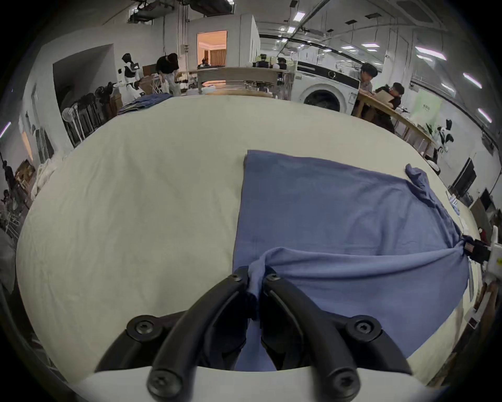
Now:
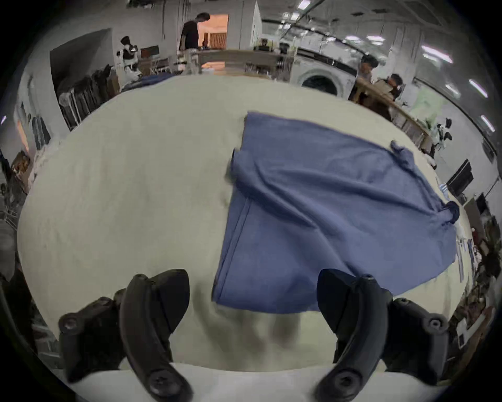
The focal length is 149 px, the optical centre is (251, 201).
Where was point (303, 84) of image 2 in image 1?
[305, 100]
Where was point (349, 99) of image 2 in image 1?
[352, 114]
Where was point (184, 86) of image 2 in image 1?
[180, 113]
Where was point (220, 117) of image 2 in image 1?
[215, 160]
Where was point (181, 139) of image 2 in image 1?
[168, 197]
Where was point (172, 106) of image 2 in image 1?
[163, 142]
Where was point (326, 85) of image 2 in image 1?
[329, 100]
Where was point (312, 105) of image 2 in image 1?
[320, 130]
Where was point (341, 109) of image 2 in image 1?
[349, 131]
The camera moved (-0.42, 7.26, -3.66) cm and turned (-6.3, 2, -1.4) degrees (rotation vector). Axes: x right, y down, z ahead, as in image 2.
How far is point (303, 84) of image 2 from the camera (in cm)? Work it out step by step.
Match in image 1: (305, 100)
Lens distortion: too large to triangulate
Depth ≈ 98.1 cm
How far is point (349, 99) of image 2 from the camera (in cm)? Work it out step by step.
Match in image 1: (352, 114)
Lens distortion: too large to triangulate
Depth ≈ 102.2 cm
